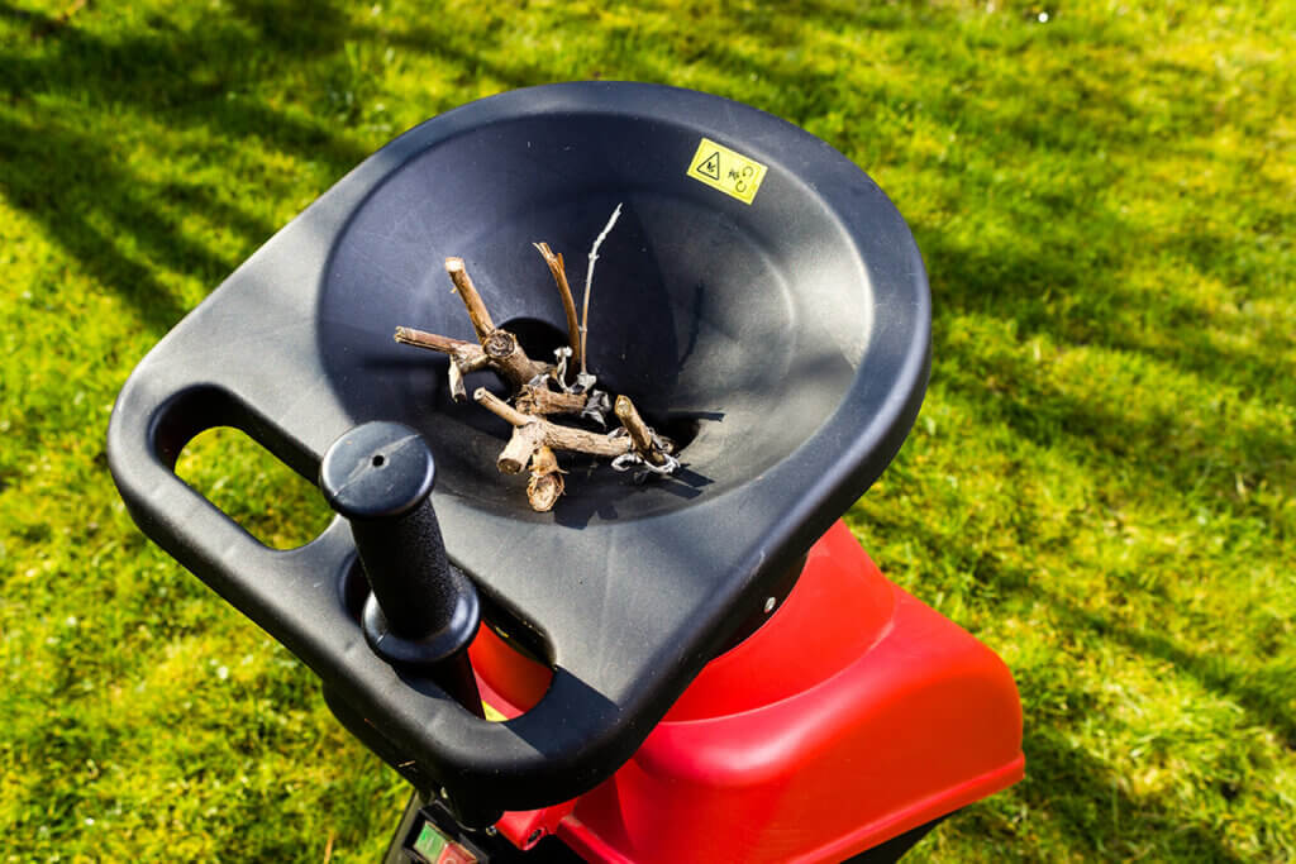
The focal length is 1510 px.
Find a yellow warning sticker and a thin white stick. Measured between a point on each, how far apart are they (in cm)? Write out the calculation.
Yellow warning sticker: pixel (725, 170), depth ≈ 88.7 cm
Thin white stick: pixel (591, 281), depth ≈ 91.8 cm
Offset in the image plane ≈ 10.2 cm
Depth offset = 91.8 - 88.7 = 3.1 cm
Total distance = √(offset in the image plane² + depth offset²) = √(10.2² + 3.1²) = 10.7 cm
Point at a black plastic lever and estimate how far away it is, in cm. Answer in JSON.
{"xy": [403, 555], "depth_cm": 67.1}
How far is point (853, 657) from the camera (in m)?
1.00
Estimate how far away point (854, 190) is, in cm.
86.6
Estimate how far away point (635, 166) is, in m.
0.91
